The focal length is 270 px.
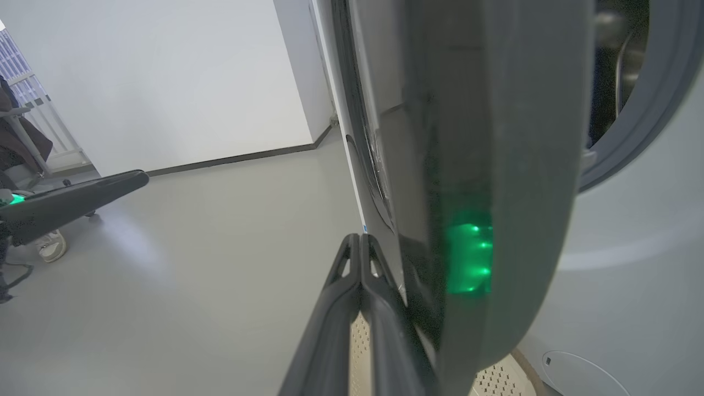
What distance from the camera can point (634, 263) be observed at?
224 mm

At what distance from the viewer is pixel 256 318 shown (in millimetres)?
594

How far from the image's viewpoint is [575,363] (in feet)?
1.04

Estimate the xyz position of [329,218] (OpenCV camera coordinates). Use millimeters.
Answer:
(-71, 65, 887)

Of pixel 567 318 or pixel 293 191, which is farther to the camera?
pixel 293 191

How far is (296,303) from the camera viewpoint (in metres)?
0.61

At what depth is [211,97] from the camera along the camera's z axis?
150.4 centimetres

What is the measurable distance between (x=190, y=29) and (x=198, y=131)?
0.53m

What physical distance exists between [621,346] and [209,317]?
0.71m

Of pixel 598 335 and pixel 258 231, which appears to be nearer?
pixel 598 335

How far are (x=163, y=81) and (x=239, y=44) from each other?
47.0 centimetres

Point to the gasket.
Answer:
(655, 110)

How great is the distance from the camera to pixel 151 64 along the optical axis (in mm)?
1382

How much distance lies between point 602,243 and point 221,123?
1.71 meters

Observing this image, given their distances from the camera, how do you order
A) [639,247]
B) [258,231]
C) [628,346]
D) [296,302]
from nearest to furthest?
[639,247] < [628,346] < [296,302] < [258,231]

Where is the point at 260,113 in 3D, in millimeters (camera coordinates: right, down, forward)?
(-518, -490, 1539)

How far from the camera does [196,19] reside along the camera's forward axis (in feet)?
4.32

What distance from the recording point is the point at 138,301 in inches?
27.65
